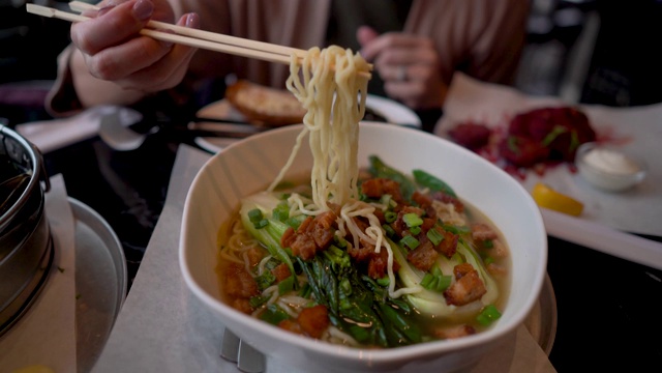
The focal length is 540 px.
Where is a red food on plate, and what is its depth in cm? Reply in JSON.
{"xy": [529, 137], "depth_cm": 55.8}
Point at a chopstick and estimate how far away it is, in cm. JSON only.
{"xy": [185, 39], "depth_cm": 33.5}
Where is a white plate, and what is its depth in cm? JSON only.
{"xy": [372, 103], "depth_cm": 56.9}
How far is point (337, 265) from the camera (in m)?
0.329
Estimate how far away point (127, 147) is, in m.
0.470
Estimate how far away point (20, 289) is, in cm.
31.9
